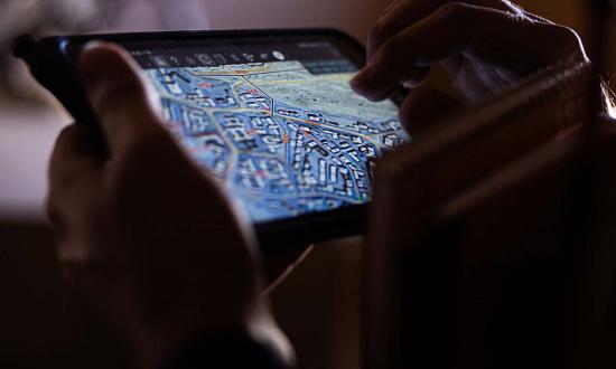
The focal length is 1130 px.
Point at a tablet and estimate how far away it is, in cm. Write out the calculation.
Pixel: (259, 120)
Endpoints: (24, 43), (373, 170)
Size in the image = √((373 − 24)² + (170 − 43)²) = 371 px
Actual size ≈ 19.0 cm
Distance = focal length × actual size / size in the image = 1130 × 19.0 / 371 = 57.9 cm
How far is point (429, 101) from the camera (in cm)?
60.8
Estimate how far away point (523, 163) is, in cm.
42.3
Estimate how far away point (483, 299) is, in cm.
42.9
